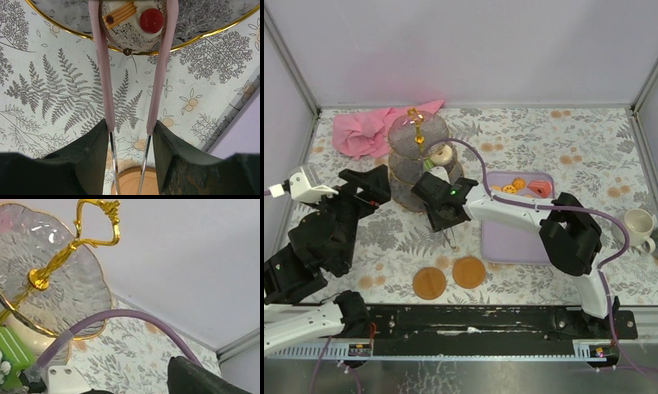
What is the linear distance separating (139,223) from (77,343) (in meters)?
0.265

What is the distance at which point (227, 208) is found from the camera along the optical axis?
0.786 meters

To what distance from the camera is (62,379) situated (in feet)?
1.136

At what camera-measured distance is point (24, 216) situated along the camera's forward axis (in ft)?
1.254

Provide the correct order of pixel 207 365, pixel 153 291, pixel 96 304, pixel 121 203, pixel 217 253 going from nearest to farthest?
pixel 96 304, pixel 121 203, pixel 217 253, pixel 153 291, pixel 207 365

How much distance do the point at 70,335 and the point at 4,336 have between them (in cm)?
10.8

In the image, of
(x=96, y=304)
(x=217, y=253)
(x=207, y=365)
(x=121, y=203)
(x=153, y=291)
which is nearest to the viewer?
(x=96, y=304)

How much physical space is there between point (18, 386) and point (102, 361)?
34.9 centimetres

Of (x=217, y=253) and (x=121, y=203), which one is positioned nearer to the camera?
(x=121, y=203)

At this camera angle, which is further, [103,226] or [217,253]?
[217,253]

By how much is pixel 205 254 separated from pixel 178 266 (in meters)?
0.059

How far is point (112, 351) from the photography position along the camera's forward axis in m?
0.777

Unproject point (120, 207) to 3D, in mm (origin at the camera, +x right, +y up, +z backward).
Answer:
(-20, 167, -753)

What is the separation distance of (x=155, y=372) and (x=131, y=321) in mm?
125

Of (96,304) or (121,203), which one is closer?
(96,304)

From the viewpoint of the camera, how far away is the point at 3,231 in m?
0.355

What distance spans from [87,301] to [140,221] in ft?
1.341

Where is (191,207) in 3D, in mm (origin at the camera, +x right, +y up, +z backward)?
(112, 167, -774)

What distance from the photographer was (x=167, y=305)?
973 millimetres

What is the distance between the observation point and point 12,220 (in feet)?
1.211

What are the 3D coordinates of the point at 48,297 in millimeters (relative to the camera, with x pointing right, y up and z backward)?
(-83, -1, -387)

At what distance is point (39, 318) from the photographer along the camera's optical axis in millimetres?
352

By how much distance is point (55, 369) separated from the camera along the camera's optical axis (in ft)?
1.159
